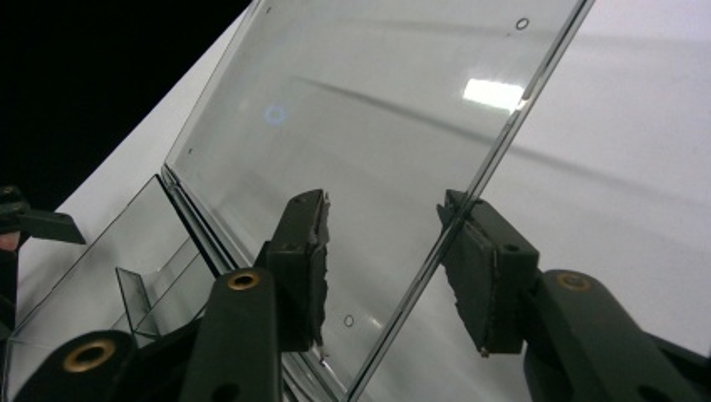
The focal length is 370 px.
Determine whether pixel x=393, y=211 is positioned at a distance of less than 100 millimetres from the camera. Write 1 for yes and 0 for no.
0
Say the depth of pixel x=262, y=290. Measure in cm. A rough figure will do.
Roughly 7 centimetres from the viewpoint.
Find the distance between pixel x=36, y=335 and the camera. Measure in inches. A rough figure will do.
Maybe 8 inches.
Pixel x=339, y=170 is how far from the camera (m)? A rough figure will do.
The camera is 0.19 metres from pixel x=339, y=170.
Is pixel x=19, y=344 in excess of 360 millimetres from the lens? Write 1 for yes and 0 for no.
0
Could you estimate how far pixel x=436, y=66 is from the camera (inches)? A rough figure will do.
About 8 inches.
